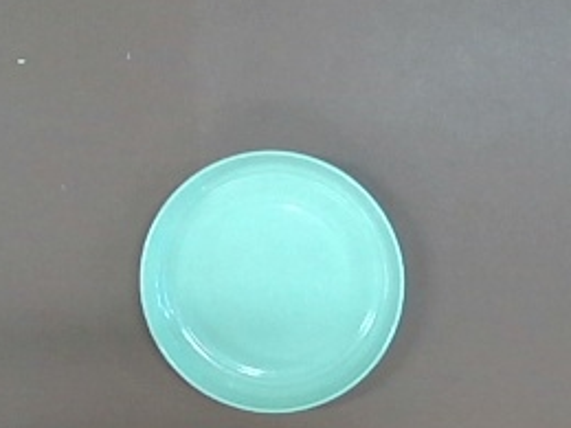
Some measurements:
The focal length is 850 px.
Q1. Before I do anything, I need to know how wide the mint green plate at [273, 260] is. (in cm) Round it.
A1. Just about 20 cm.

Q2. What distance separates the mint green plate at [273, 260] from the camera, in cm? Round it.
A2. About 65 cm.

